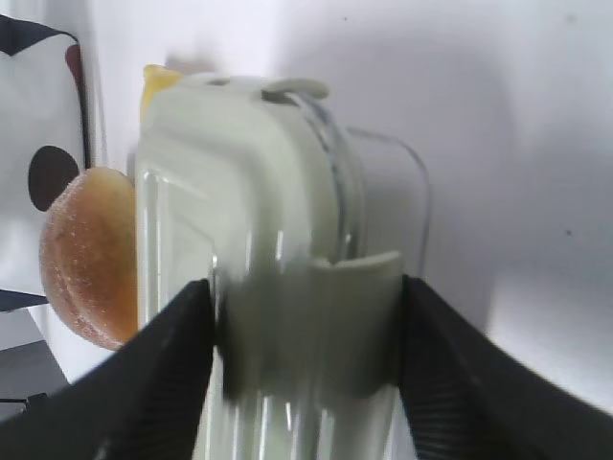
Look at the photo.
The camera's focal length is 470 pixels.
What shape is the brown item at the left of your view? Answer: It is rounded, with a smooth curved outline.
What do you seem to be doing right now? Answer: I seem to be grasping a pale green object, or about to, with my gripper.
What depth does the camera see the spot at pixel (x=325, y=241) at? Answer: Looks like 9.2 cm.
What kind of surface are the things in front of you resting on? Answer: They are resting on a plain, pale, smooth surface.
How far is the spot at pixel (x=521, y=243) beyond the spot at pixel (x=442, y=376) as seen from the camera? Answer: Depth difference is 3.7 cm.
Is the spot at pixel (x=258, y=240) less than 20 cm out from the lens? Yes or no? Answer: Yes.
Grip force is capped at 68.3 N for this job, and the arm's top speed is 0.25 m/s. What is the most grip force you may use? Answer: 68.3 N
